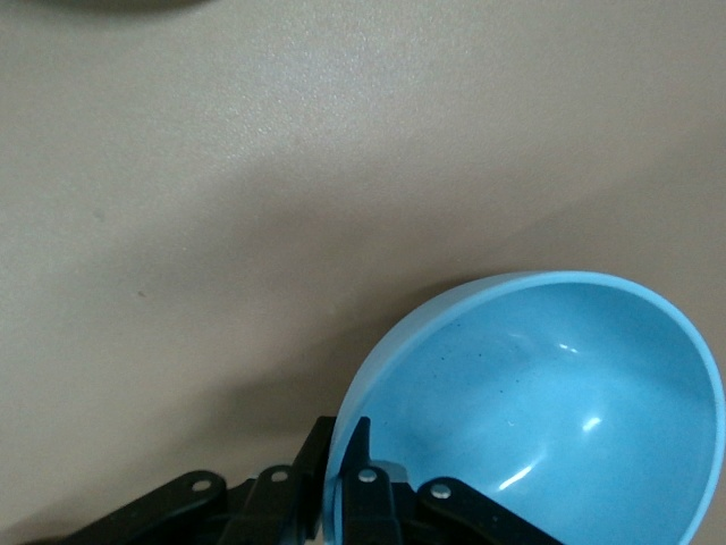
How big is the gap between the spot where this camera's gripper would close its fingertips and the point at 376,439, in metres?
0.01

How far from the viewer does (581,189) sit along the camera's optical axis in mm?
170

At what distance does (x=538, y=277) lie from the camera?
4.99 inches

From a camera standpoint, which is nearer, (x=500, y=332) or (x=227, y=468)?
(x=500, y=332)

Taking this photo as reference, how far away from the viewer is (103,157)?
0.504 ft

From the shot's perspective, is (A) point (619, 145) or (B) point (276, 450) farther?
(B) point (276, 450)

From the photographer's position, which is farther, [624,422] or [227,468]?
[227,468]

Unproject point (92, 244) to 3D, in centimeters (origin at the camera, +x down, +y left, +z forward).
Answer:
(-1.2, 10.1, 16.1)

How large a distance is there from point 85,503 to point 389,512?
165 mm

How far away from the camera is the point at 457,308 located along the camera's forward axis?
12.5 centimetres

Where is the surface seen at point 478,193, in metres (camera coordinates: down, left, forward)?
(-0.032, -0.042, 0.167)

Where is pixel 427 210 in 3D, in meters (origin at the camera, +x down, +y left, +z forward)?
(-0.025, -0.023, 0.167)

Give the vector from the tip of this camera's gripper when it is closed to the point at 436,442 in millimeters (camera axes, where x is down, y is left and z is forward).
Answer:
(3, -38, 11)

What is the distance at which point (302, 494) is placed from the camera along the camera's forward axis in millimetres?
114

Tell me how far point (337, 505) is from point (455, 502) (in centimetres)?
3.9

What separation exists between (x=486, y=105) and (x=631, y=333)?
0.09 m

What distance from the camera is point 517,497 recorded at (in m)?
0.18

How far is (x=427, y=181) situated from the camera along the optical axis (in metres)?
0.16

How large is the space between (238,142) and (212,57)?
0.03 m

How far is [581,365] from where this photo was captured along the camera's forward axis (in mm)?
163

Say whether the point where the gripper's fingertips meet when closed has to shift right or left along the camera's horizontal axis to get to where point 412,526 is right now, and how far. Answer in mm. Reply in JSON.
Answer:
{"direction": "right", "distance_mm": 22}

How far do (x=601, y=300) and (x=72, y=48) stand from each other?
0.19 metres

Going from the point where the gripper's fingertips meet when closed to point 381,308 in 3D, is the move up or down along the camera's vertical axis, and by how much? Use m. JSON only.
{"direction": "up", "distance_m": 0.050}

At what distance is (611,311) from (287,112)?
12.9 cm

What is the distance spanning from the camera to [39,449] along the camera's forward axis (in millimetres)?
181
